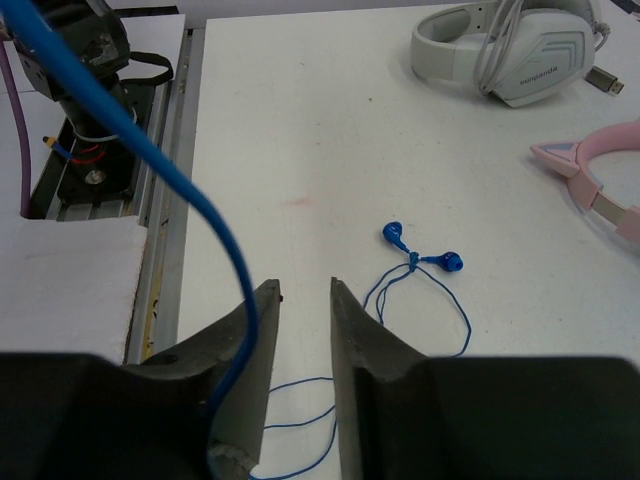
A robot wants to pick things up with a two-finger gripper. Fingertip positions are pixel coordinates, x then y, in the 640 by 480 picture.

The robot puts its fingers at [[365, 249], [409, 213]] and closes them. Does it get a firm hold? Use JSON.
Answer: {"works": true}

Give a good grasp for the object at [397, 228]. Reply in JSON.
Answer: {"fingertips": [[380, 224], [430, 254]]}

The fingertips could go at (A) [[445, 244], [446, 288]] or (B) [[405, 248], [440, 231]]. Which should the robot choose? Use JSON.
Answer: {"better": "A", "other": "misses"}

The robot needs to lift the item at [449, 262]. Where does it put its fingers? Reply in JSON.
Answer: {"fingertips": [[441, 284], [455, 248]]}

